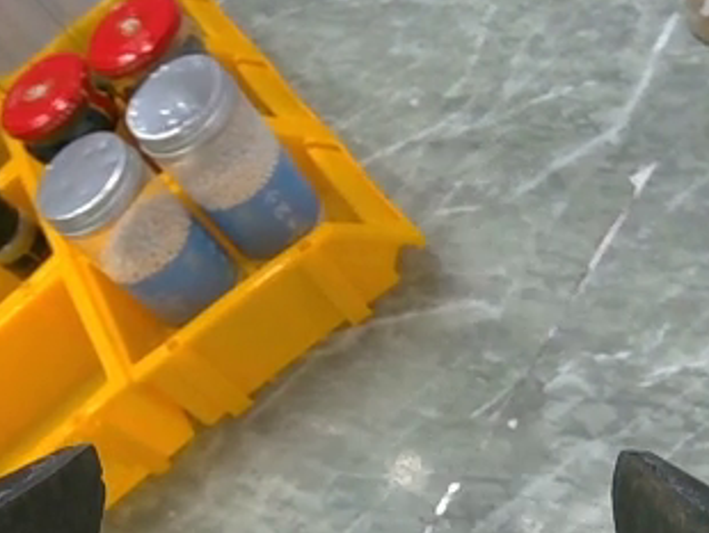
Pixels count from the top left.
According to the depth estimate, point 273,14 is 75.7 cm from the camera.
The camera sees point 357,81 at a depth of 66.3 cm.
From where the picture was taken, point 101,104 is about 56.6 cm away.
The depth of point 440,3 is 67.1 cm.
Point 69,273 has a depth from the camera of 54.2 cm.
